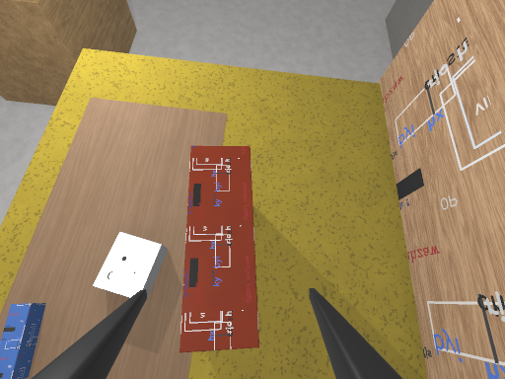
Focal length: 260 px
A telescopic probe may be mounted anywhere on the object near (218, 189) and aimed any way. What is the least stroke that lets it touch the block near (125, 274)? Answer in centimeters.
around 6.3 centimetres
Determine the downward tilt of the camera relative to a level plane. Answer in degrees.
around 67 deg
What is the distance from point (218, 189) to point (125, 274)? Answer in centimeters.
around 22.9 centimetres
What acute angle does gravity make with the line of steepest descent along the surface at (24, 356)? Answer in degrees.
around 0 deg
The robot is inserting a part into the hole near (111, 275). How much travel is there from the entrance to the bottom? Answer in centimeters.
around 0.7 centimetres
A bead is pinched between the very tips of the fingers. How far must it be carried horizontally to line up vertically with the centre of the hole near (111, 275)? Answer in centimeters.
around 19.4 centimetres
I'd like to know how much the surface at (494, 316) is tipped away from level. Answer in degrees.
around 90 deg
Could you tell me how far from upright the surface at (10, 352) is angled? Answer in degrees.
around 90 deg
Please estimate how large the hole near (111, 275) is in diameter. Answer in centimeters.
around 1.3 centimetres
